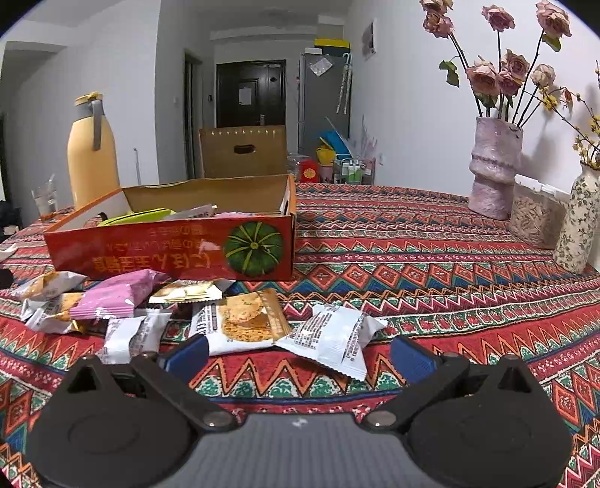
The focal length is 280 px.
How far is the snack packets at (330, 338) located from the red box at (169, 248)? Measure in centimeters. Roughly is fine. 19 cm
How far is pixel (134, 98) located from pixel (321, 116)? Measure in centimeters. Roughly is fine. 200 cm
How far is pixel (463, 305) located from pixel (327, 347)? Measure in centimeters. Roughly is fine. 17 cm
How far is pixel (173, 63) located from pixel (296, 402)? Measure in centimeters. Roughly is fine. 351 cm
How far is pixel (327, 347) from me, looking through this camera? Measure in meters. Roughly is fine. 0.17 m
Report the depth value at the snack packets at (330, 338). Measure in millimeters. 175 mm
